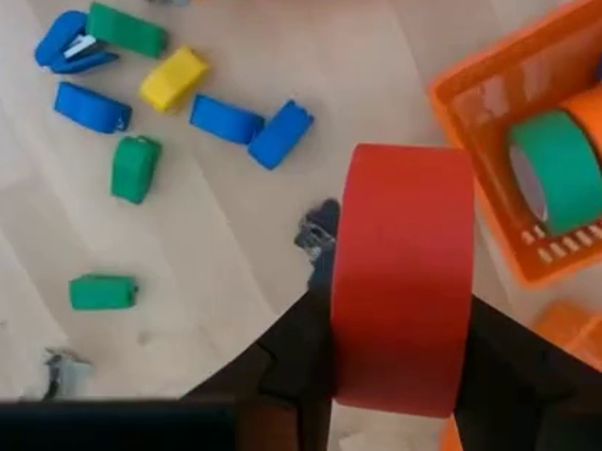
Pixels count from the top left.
pixel (410, 226) distance from lens: 0.081m.
depth to pixel (378, 158): 0.092m.
shallower of the tape basket @ (565, 237) and pixel (280, 341): Pixel (280, 341).
depth of pixel (204, 130): 0.268m.
